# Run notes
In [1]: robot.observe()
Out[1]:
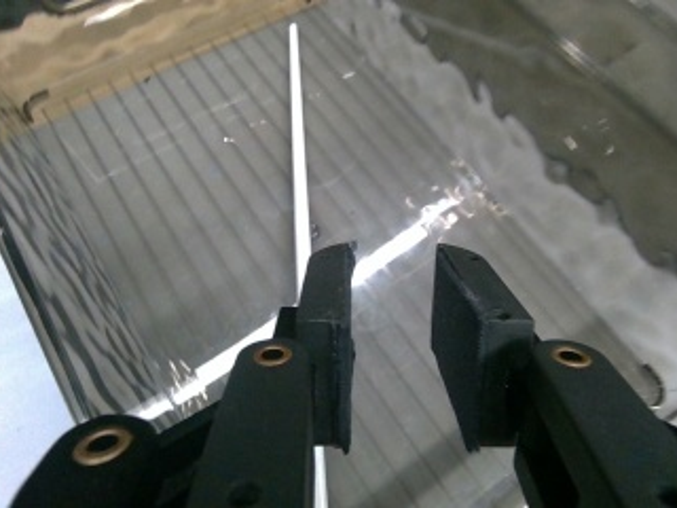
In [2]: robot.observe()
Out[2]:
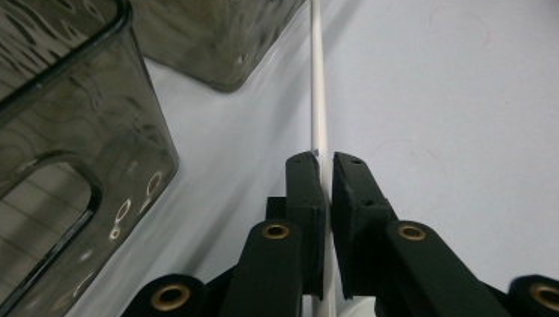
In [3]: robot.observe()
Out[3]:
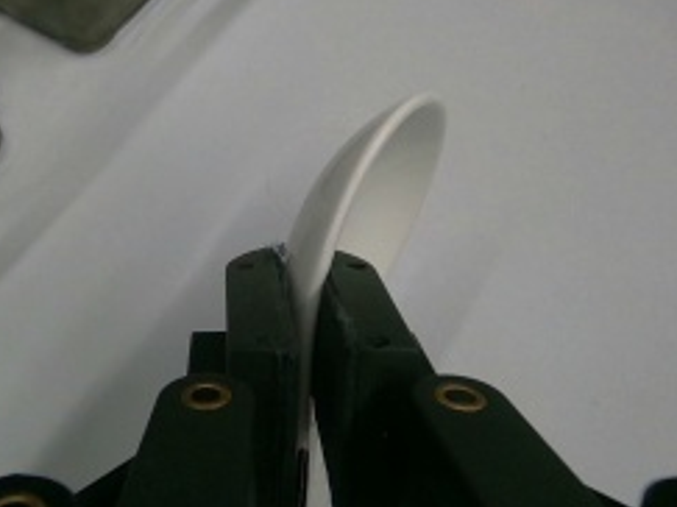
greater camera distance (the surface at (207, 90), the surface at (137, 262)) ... The surface at (207, 90).
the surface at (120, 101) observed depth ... 195 millimeters.
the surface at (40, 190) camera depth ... 174 millimeters.
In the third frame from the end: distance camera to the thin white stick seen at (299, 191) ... 195 millimeters.
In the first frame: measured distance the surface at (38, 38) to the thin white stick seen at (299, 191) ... 133 millimeters.
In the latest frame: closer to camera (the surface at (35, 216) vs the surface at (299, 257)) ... The surface at (299, 257).
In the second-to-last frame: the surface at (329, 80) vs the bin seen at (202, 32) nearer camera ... The bin seen at (202, 32).
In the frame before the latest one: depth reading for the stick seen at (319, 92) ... 157 millimeters.
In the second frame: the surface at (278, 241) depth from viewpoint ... 67 millimeters.
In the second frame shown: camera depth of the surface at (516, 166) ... 157 millimeters.
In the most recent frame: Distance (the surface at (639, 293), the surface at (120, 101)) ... 172 millimeters.
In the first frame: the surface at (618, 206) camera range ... 189 millimeters.
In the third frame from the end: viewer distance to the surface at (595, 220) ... 193 millimeters.
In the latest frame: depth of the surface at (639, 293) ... 194 millimeters.
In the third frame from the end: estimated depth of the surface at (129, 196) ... 194 millimeters.
